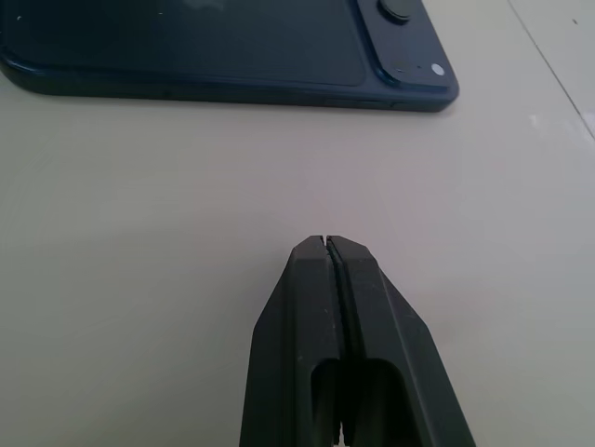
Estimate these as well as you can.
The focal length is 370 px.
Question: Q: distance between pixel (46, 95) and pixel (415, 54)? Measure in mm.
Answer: Estimated: 139 millimeters.

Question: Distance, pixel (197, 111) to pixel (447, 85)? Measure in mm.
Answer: About 109 millimeters.

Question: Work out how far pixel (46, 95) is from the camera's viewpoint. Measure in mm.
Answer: Its depth is about 103 millimeters.

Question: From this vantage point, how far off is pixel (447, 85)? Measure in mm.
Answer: About 159 millimeters from the camera.

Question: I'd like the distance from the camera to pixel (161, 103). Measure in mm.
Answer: It's roughly 115 millimeters from the lens.

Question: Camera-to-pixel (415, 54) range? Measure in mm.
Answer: I'd estimate 157 millimeters.

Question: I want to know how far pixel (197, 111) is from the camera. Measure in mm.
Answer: The depth is 118 millimeters.

